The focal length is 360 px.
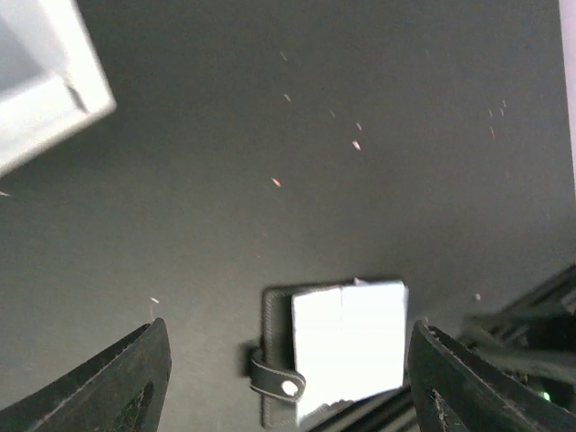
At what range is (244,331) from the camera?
0.256 m

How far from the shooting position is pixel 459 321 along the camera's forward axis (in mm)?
407

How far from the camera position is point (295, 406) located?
26.3 cm

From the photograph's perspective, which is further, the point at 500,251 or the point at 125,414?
the point at 500,251

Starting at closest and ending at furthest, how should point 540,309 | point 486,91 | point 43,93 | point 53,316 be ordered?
1. point 43,93
2. point 53,316
3. point 540,309
4. point 486,91

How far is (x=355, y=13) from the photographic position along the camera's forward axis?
323mm

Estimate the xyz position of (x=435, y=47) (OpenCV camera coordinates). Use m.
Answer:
(0.162, -0.184, 0.391)

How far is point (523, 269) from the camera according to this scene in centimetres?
49.7

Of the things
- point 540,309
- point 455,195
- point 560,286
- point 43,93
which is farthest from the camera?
point 560,286

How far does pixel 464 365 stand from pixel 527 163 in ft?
1.781

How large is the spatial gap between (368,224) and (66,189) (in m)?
0.237

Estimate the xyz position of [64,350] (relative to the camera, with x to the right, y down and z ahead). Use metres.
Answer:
(-0.123, 0.074, 0.195)

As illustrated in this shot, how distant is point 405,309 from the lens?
0.351m

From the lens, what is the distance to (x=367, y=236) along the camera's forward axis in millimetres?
326

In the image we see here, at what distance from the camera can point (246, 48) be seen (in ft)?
0.854

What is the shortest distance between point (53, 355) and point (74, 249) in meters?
0.059

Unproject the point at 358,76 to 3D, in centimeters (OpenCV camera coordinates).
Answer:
(6.3, -12.6, 32.4)

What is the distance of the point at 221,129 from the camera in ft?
0.815

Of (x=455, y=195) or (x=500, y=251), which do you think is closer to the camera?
(x=455, y=195)

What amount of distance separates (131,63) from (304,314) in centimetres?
20.8

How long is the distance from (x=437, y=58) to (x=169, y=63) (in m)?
0.300

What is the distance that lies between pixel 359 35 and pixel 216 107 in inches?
6.49

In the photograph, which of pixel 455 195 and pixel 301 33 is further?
pixel 455 195
